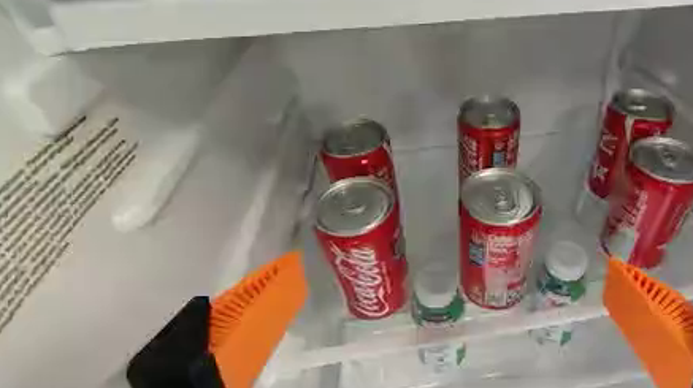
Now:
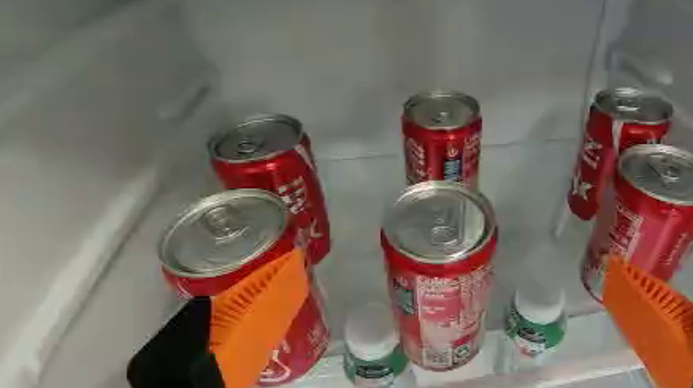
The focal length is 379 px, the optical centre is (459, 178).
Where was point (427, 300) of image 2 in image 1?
[493, 252]
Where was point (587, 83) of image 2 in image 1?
[603, 82]
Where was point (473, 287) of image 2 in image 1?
[525, 244]
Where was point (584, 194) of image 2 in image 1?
[602, 176]
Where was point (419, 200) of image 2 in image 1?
[484, 182]
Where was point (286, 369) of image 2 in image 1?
[386, 306]
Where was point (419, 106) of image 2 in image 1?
[471, 111]
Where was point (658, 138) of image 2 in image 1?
[662, 131]
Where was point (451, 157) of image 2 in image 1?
[497, 149]
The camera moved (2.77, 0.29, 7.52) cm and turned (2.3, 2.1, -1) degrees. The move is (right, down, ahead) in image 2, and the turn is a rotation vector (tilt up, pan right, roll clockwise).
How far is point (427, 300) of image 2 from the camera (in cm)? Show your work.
Match in image 1: (493, 252)
Lens distortion: small
Corrected for the turn = (493, 252) rotated by (-2.3, -2.1, 1) degrees = (478, 268)
Disparity in x = 478 - 427 = 51 px
Pixels from centre = 478 - 459 = 19 px
Depth = (focal length * move right - pixels from centre * move ahead) / disparity = (379 * 2.77 - 19 * 7.52) / 51 = (1049.83 - 142.88) / 51 = 906.95 / 51 = 17.8 cm
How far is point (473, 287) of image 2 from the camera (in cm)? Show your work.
Match in image 1: (525, 244)
Lens distortion: small
Corrected for the turn = (525, 244) rotated by (-2.3, -2.1, 1) degrees = (510, 260)
Disparity in x = 510 - 473 = 37 px
Pixels from centre = 510 - 459 = 51 px
Depth = (focal length * move right - pixels from centre * move ahead) / disparity = (379 * 2.77 - 51 * 7.52) / 37 = (1049.83 - 383.52) / 37 = 666.31 / 37 = 18.0 cm
